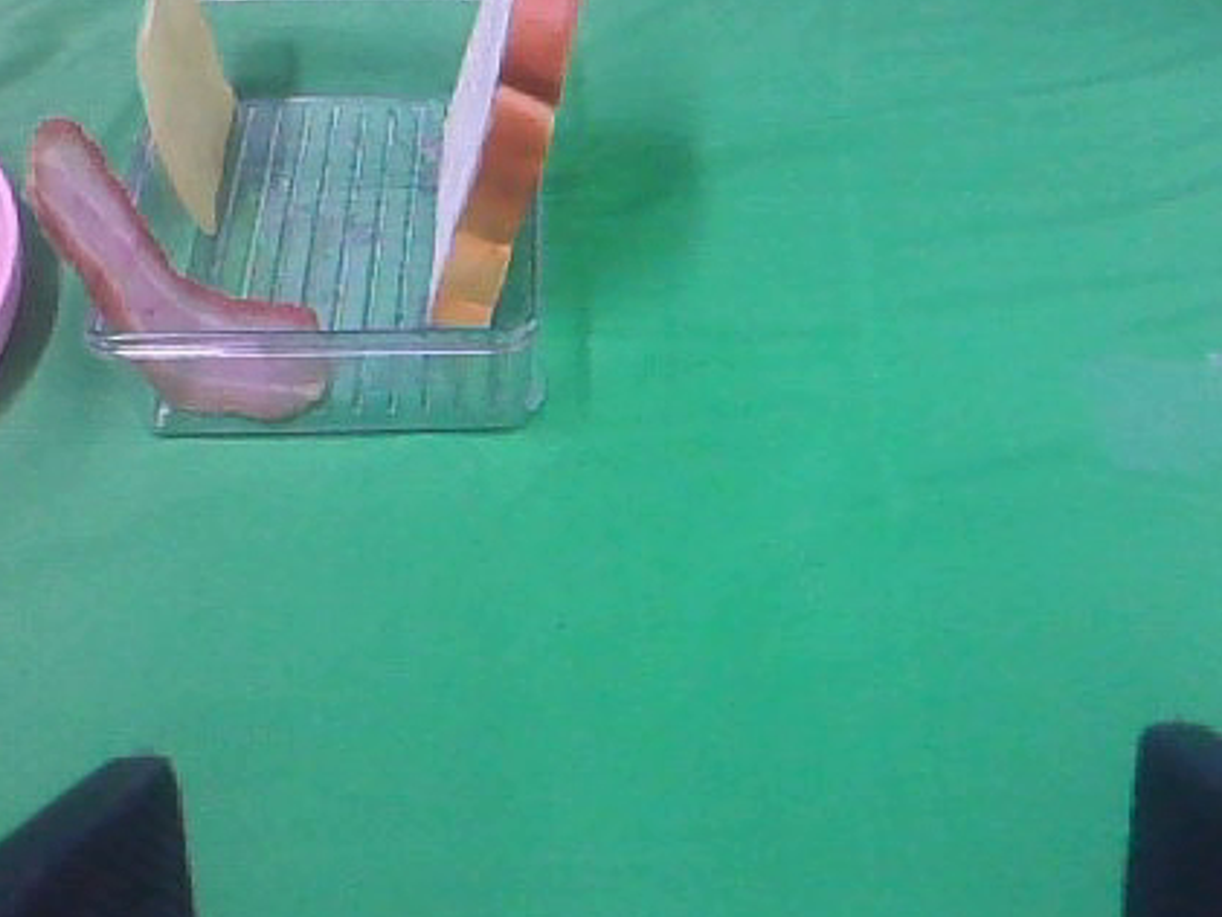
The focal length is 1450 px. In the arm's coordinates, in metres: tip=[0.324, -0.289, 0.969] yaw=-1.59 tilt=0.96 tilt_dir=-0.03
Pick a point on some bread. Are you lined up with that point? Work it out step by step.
Bread: at (503, 108)
Where the gripper would land if it went straight down: below the image
Gap right in the image: about -0.031 m
Gap up in the image: about 0.278 m
Image right, in the arm's axes = (cos(yaw), sin(yaw)) = (cos(-1.59), sin(-1.59)) = (-0.019, -1.000)
Image up, in the arm's axes = (-sin(yaw), cos(yaw)) = (1.000, -0.019)
Move = gap right * image right + gap up * image up = -0.031 * (-0.019, -1.000) + 0.278 * (1.000, -0.019) = (0.279, 0.026) m
New position = tip + move = (0.324, -0.289) + (0.279, 0.026) = (0.603, -0.263) m
Distance to move = sqrt(0.279^2 + 0.026^2) = 0.280 m
Lined up (within 0.02 m)? 0.280 >= 0.02, so no
